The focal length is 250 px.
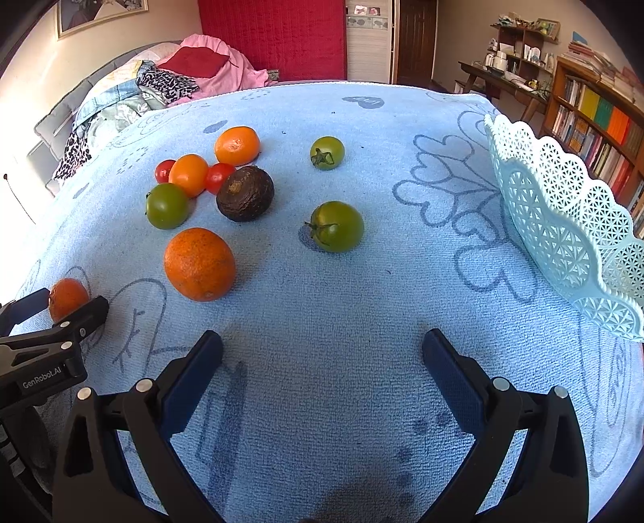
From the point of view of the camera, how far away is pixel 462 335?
10.5 centimetres

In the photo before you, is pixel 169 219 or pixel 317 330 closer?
pixel 317 330

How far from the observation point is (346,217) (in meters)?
0.125

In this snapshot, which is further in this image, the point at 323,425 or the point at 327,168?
the point at 327,168

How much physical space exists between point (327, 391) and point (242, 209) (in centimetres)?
11.5

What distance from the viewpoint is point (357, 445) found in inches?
3.26

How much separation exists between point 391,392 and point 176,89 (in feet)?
4.622

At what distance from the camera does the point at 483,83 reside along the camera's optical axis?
5.304 ft

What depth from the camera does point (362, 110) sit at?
275 millimetres

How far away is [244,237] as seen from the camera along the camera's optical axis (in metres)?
0.153

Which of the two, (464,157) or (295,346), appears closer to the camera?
(295,346)

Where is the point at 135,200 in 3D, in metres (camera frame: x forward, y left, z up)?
(0.192, 0.185, 0.064)

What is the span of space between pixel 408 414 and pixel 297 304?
0.076m

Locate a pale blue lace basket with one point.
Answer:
[564, 225]

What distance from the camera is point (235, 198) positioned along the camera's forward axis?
14.9 centimetres

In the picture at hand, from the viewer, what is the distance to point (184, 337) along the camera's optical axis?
0.115 m

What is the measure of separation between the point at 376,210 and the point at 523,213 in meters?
0.096

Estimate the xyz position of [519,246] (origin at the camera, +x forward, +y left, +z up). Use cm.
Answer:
(13.0, -14.0, 1.2)

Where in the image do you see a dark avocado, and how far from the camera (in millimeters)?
(244, 193), 147 millimeters
